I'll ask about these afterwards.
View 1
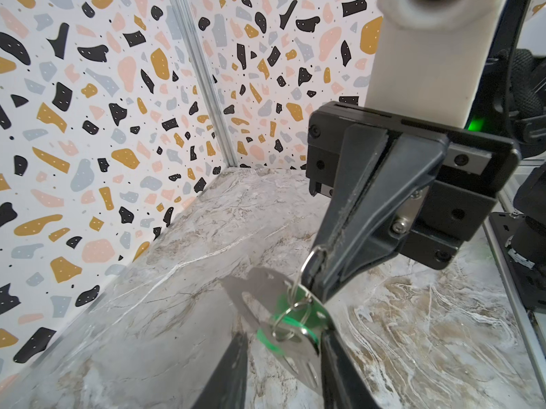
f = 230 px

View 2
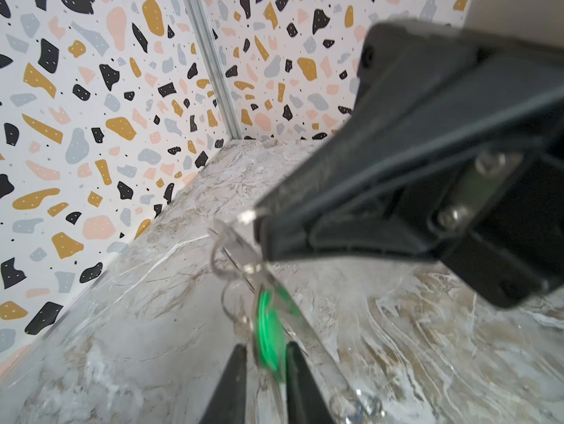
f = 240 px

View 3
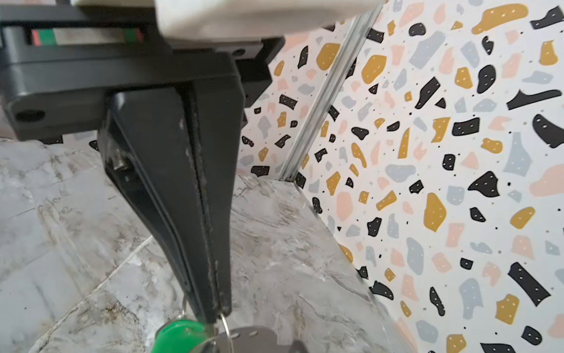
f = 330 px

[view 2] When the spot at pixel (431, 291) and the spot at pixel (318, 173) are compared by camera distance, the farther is the spot at pixel (431, 291).
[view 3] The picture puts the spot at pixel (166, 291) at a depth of 436 millimeters.
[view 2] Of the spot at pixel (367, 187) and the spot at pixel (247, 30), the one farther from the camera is the spot at pixel (247, 30).
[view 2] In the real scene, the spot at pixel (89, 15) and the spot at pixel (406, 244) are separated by 634 millimeters, point to point.
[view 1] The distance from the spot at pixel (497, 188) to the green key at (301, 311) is 108 millimeters.
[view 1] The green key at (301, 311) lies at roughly 84 millimeters from the camera.
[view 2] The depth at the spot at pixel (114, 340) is 346 millimeters.
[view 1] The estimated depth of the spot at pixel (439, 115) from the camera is 116 millimeters.
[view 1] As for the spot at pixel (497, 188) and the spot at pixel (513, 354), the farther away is the spot at pixel (513, 354).
